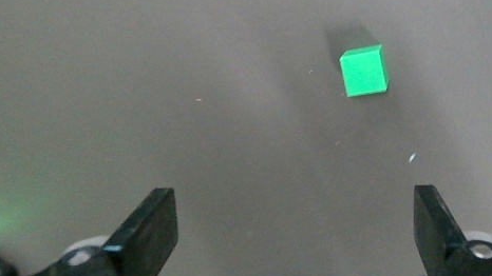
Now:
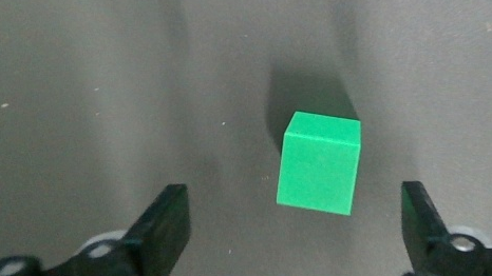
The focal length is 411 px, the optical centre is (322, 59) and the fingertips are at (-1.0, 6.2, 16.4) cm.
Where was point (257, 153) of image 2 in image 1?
[332, 80]
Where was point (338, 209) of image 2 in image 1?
[379, 88]
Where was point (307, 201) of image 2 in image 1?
[362, 90]
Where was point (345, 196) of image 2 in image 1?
[380, 80]
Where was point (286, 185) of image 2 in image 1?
[349, 85]
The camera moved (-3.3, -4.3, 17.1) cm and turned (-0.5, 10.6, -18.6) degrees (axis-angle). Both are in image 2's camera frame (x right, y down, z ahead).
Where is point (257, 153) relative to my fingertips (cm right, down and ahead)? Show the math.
In image 1: (332, 80)
Lens distortion: small
Corrected for the turn = (332, 80) rotated by (0.5, -10.6, 18.6) degrees = (250, 66)
Disparity in y = 66 - 153 = -87 px
Pixels from centre = 66 - 59 = 7 px
Depth = (focal length * move down - pixels from centre * move ahead) / disparity = (411 * (-4.3) - 7 * 17.1) / (-87) = (-1767.3 - 119.7) / (-87) = -1887 / (-87) = 21.7 cm
Right of the camera = (x - centre x) * depth / focal length = (257 - 322) * 21.7 / 411 = -3.4 cm
Down from the camera = (y - centre y) * depth / focal length = (153 - 59) * 21.7 / 411 = 5.0 cm
Offset = (right, down, depth) - fingertips = (-3.4, 5.0, 21.7) - (-1.0, 6.2, 16.4) = (-2.4, -1.2, 5.3) cm
Between the fingers? no
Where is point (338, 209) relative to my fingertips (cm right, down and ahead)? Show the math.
In image 1: (379, 88)
Lens distortion: small
Corrected for the turn = (379, 88) rotated by (0.5, -10.6, 18.6) degrees = (292, 89)
Disparity in y = 89 - 209 = -120 px
Pixels from centre = 89 - 59 = 30 px
Depth = (focal length * move down - pixels from centre * move ahead) / disparity = (411 * (-4.3) - 30 * 17.1) / (-120) = (-1767.3 - 513) / (-120) = -2280.3 / (-120) = 19.0 cm
Right of the camera = (x - centre x) * depth / focal length = (338 - 322) * 19.0 / 411 = 0.7 cm
Down from the camera = (y - centre y) * depth / focal length = (209 - 59) * 19.0 / 411 = 6.9 cm
Offset = (right, down, depth) - fingertips = (0.7, 6.9, 19.0) - (-1.0, 6.2, 16.4) = (1.7, 0.7, 2.6) cm
Between the fingers? no
